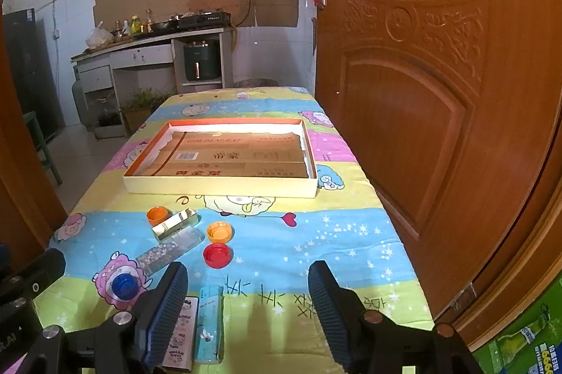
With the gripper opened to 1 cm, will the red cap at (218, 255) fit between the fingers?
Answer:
Nope
